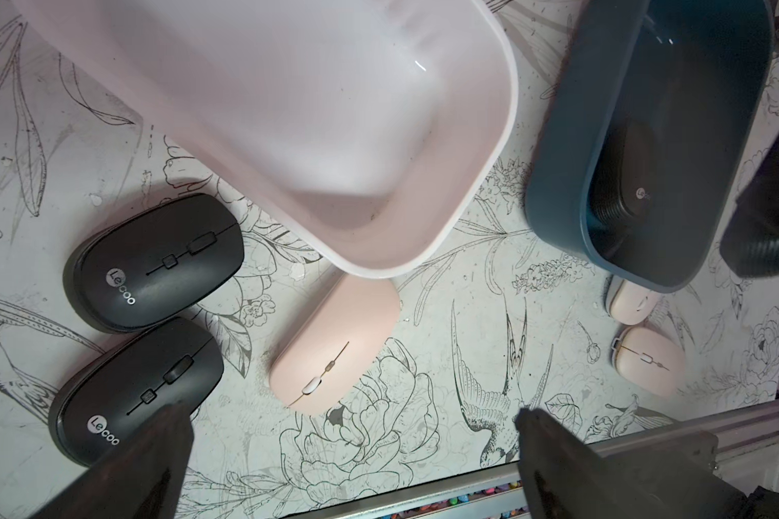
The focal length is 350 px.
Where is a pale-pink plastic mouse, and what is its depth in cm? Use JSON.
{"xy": [649, 358], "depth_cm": 35.6}
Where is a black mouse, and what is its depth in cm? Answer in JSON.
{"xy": [163, 369], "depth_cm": 20.7}
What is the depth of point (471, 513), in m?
0.329
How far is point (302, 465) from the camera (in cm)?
26.7
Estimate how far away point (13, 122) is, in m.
0.187
